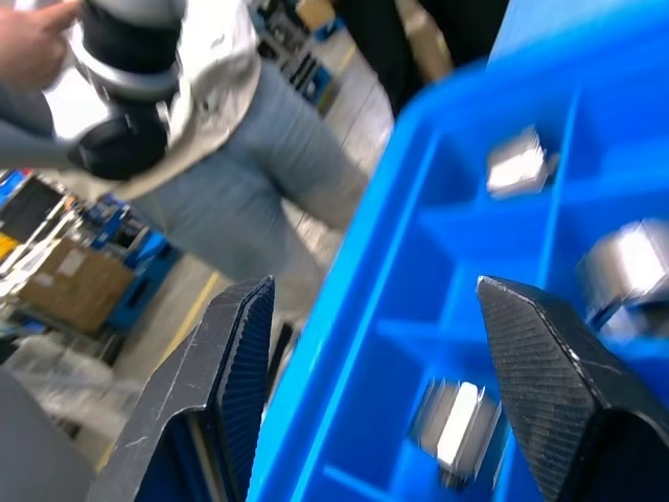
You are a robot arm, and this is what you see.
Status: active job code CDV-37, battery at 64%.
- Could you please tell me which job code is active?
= The active job code is CDV-37.
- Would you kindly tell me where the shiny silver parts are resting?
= They are in the compartments of the blue container.
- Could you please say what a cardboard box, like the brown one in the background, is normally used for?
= A cardboard box is normally used for packing, storing or shipping things.
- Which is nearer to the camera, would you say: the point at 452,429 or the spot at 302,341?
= point at 452,429
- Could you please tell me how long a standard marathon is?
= About 42.2 kilometres.
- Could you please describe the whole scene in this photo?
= Two dark, ridged gripper fingers reach over a bright blue container split into compartments, some of which hold shiny metallic parts. Behind it, a person in light blue trousers stands in a cluttered indoor work area. Much of the view is blurry and tilted.
